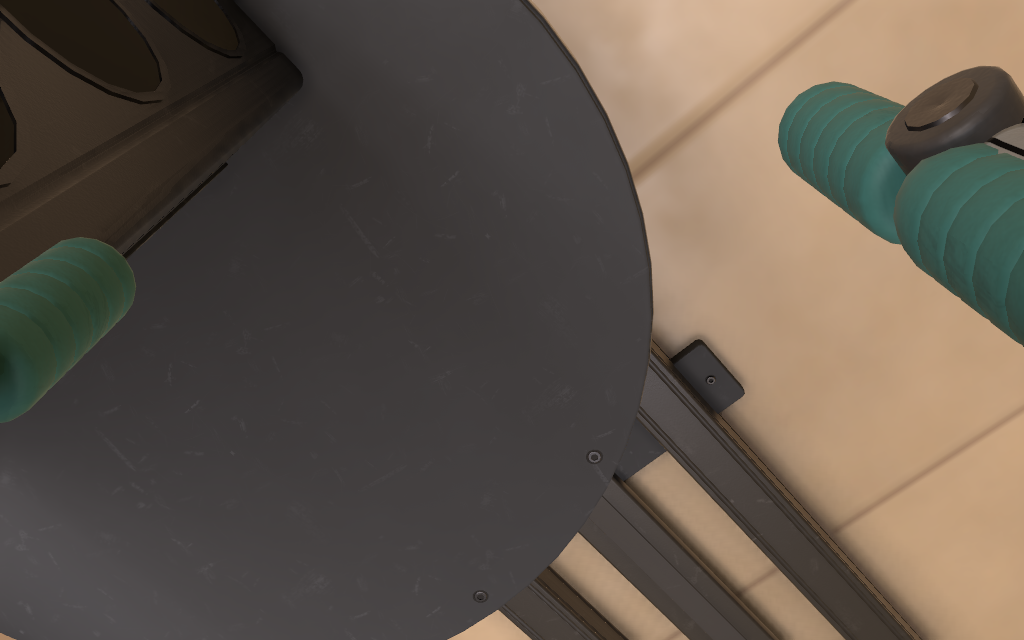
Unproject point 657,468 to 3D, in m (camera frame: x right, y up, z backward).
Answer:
(0.120, -0.123, -0.756)

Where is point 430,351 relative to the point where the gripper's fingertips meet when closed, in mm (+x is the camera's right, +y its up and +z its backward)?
(-35, -2, -266)

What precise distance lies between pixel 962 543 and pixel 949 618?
0.083 metres

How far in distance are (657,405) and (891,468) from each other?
0.226 metres

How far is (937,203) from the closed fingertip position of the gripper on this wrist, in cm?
8.9

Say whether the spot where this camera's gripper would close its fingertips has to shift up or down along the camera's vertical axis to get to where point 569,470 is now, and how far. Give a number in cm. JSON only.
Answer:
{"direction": "down", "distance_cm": 6.3}

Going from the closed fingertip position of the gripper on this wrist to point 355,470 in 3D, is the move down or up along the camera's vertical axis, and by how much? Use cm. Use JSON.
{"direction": "down", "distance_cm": 6.2}

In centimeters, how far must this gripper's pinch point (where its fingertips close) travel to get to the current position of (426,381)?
27.5

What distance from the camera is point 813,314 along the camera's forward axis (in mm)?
702

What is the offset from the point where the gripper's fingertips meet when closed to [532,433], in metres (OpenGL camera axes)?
(0.014, -0.043, -0.285)

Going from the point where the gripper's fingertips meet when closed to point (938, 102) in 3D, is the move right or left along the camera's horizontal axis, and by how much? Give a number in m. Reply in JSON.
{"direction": "right", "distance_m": 0.053}

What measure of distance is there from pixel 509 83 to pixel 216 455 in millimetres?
232

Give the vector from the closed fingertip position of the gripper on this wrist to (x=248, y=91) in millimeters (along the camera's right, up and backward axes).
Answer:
(-87, 91, -146)

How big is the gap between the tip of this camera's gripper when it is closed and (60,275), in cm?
7.3

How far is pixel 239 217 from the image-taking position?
40.5 centimetres

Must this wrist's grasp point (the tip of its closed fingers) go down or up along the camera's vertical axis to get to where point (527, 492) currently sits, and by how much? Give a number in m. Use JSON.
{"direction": "down", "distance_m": 0.075}

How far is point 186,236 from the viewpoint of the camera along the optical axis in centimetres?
40.8

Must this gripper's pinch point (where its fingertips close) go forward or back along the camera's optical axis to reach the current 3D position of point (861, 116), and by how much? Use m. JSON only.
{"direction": "back", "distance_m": 0.043}

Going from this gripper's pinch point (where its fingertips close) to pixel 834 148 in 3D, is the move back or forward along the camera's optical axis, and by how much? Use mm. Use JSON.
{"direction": "back", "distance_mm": 43}

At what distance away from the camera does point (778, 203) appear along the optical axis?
666mm
